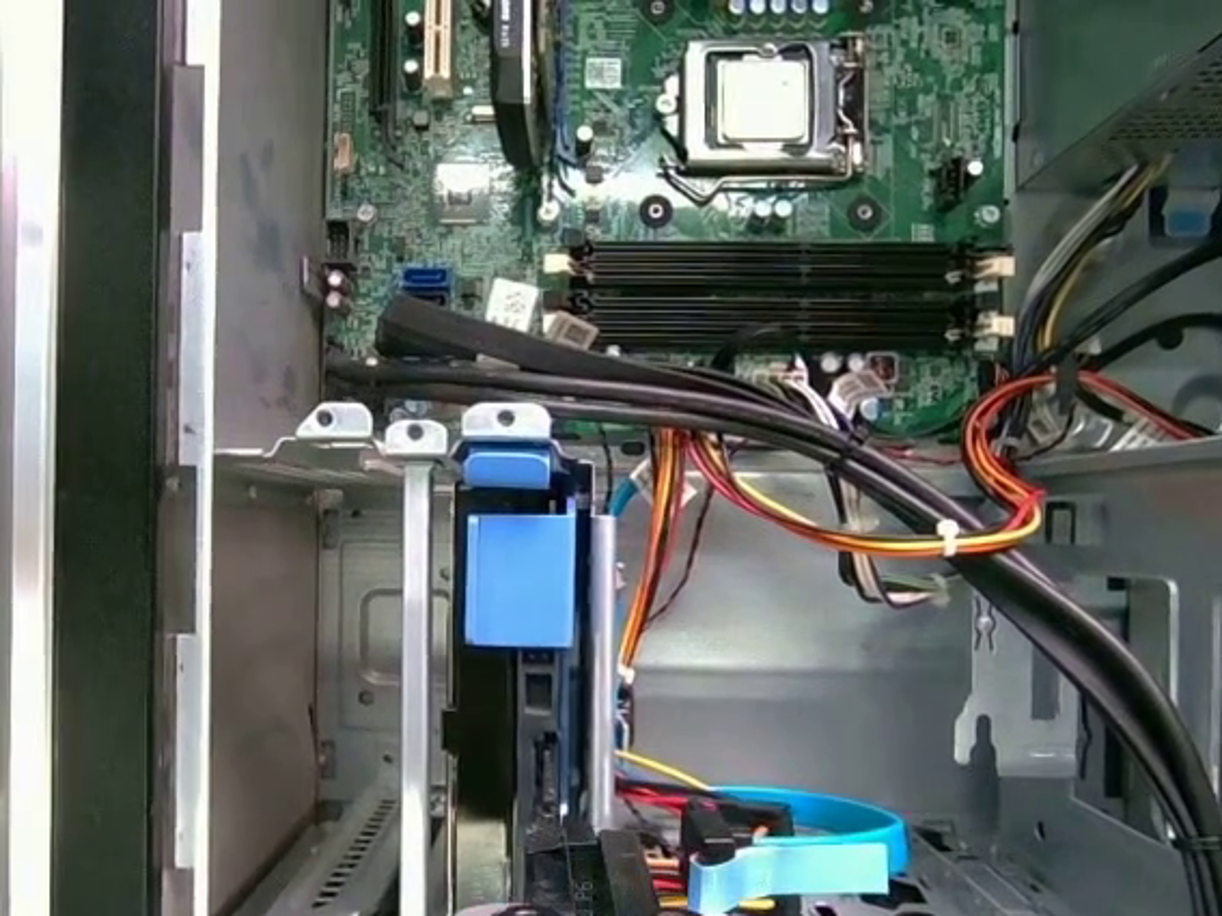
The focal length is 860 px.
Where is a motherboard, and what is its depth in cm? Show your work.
Location: (755, 184)
Edge pixels: (328, 218), (1003, 218)
Span in the image = 1003 − 328 = 675 px
Physical span ≈ 24.3 cm
Distance = focal length × physical span / span in the image = 860 × 24.3 / 675 = 31.0 cm
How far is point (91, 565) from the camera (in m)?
0.155
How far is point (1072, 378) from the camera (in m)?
0.260
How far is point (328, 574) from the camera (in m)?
0.325
